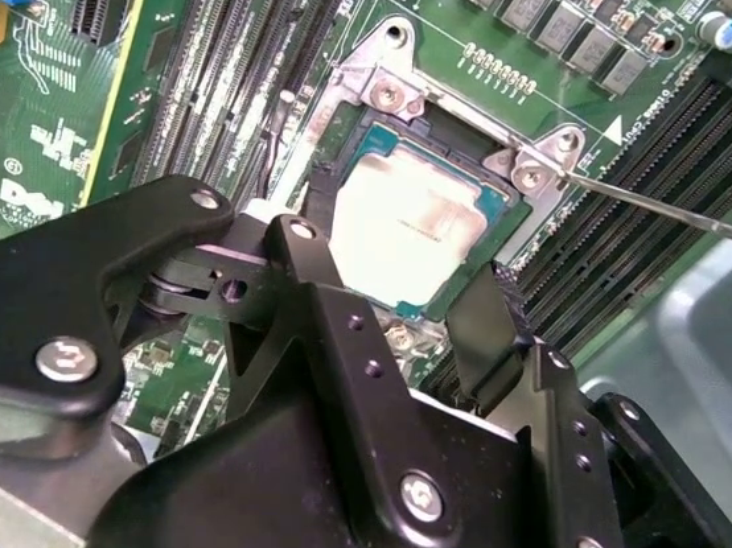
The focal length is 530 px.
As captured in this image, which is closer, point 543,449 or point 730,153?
point 543,449

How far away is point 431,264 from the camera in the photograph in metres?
0.16

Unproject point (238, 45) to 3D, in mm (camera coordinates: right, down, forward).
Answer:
(-33, -58, 134)

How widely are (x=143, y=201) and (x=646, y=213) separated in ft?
0.46

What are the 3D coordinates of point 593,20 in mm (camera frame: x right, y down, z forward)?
(56, -62, 128)

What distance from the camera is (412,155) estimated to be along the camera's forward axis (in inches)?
5.69

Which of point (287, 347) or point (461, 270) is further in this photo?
point (461, 270)

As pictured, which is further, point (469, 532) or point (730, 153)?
point (730, 153)

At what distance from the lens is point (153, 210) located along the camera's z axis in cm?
9.2

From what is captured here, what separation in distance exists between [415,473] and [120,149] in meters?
0.11

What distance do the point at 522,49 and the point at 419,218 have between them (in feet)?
0.17

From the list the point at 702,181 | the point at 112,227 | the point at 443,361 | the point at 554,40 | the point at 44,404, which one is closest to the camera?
the point at 44,404

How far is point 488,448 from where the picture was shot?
8.6 centimetres

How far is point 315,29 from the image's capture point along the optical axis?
0.432 ft

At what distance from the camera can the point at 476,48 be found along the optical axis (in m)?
0.13

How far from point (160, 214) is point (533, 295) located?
0.12 m

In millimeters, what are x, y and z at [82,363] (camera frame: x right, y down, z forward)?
(-33, 10, 60)

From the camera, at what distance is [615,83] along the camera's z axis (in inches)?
5.19

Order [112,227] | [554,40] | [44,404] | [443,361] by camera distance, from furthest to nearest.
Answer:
[443,361], [554,40], [112,227], [44,404]

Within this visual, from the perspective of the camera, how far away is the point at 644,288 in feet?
0.56

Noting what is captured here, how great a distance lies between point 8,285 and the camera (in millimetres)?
65

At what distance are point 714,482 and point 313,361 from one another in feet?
0.40

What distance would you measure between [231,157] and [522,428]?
0.11m
